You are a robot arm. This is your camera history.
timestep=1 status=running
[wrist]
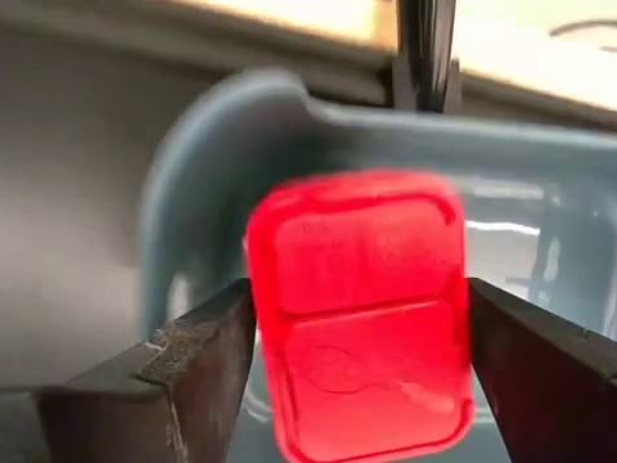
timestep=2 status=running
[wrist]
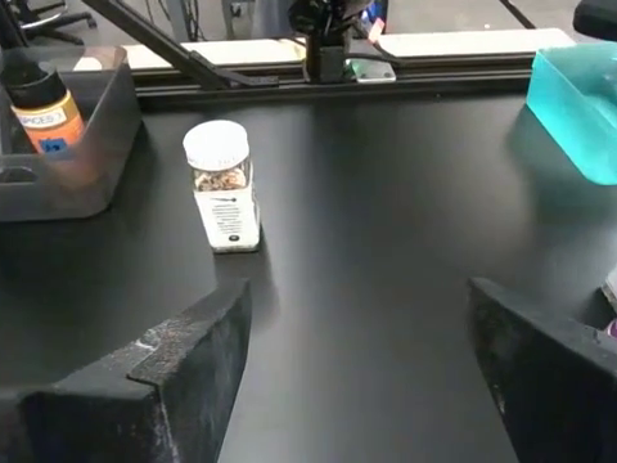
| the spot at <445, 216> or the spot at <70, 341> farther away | The spot at <445, 216> |
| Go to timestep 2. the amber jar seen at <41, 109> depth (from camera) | 36 cm |
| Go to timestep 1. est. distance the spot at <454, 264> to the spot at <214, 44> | 12 cm |
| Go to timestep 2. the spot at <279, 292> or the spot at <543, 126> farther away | The spot at <543, 126> |
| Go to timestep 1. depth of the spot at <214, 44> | 15 cm |
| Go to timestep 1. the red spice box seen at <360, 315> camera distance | 9 cm |
